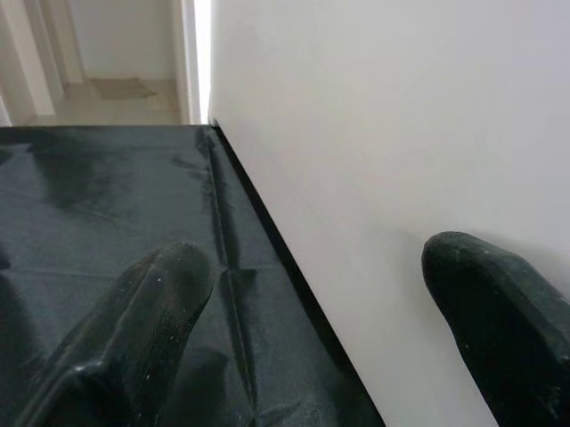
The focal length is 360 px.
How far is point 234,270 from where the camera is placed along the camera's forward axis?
259 millimetres

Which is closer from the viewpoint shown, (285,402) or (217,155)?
(285,402)

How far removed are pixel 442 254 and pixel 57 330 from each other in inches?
8.32

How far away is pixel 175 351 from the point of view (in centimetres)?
7.5

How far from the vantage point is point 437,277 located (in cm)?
9.3

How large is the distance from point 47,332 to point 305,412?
15.0 centimetres

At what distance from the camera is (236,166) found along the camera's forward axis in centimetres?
41.3

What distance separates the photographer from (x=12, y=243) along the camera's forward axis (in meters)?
0.27

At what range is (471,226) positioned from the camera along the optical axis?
0.10 meters

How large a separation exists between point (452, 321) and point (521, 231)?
3.0cm

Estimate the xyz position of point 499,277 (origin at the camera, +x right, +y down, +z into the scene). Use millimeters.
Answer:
(42, 13, 71)

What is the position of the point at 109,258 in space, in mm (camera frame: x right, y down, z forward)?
(-130, 33, 264)

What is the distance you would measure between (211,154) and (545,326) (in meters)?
0.41

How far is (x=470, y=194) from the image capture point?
4.04 inches

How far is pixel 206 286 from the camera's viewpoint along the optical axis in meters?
0.10

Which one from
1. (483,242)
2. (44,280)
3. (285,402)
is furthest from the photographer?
(44,280)

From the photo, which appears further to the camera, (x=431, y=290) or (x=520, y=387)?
(x=431, y=290)

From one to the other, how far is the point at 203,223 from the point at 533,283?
270mm

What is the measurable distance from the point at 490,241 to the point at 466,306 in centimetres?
2.6

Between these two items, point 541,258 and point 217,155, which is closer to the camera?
point 541,258

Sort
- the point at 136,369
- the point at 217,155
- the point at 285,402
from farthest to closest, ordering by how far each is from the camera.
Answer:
1. the point at 217,155
2. the point at 285,402
3. the point at 136,369

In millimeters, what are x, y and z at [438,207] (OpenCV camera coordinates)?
(48, -2, 115)

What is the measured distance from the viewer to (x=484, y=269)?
2.96 inches
